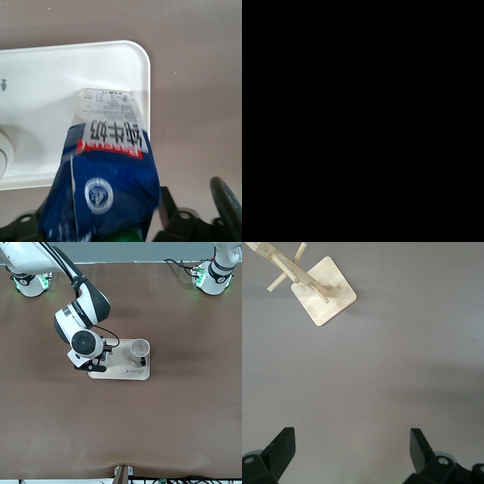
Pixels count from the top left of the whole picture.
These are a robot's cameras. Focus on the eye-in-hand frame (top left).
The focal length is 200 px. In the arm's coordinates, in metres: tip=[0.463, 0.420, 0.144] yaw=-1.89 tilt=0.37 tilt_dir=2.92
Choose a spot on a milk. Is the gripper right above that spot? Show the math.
Milk: pixel (108, 172)
Where the gripper would land: (111, 116)
Offset right in the picture ≈ 0.000 m
Offset up in the picture ≈ 0.053 m (as if seen from straight overhead; perspective puts the point's pixel below the landing spot)
Picture right, in the arm's axes = (cos(yaw), sin(yaw)) = (cos(-1.89), sin(-1.89)) = (-0.314, -0.949)
Picture up, in the arm's axes = (-sin(yaw), cos(yaw)) = (0.949, -0.314)
Move = offset right × picture right + offset up × picture up = 0.000 × (-0.314, -0.949) + 0.053 × (0.949, -0.314) = (0.050, -0.017) m
New position = tip + move = (0.463, 0.420) + (0.050, -0.017) = (0.513, 0.403) m
Length of the move = √(0.050² + (-0.017)²) = 0.053 m
Lined up (within 0.02 m)? 0.053 ≥ 0.02, so no
